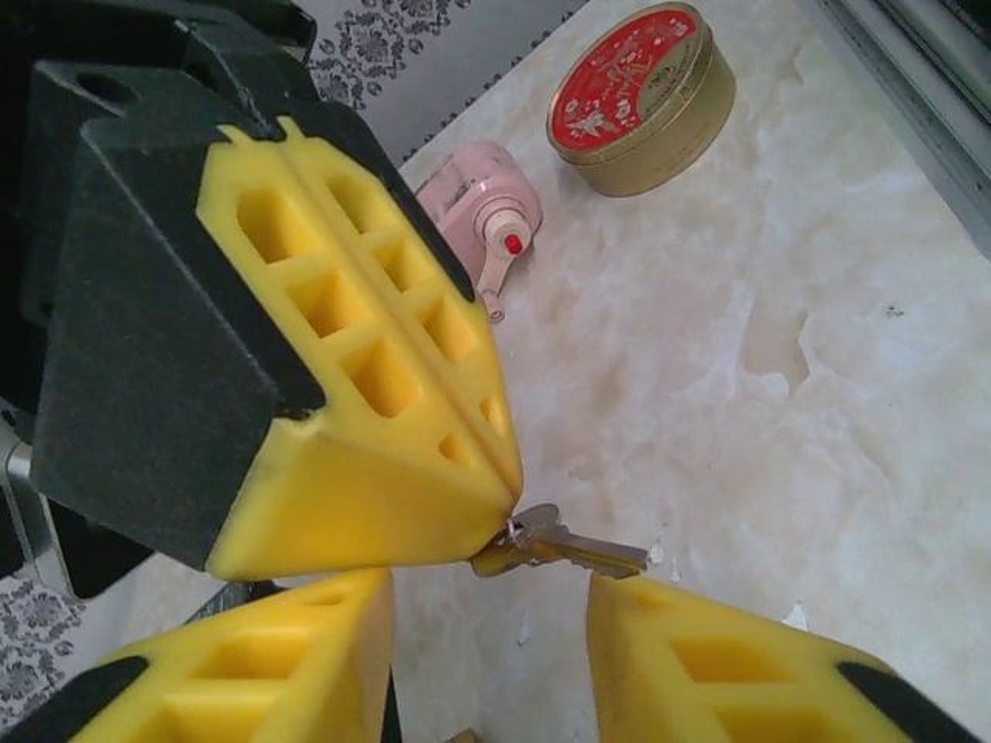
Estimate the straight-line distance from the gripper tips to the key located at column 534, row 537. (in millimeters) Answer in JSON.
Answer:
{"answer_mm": 13}
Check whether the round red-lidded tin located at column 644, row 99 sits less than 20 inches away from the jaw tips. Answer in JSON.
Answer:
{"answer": true}
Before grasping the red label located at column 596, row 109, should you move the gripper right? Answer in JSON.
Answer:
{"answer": true}
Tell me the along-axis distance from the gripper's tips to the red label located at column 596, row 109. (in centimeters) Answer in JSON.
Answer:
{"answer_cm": 29.5}
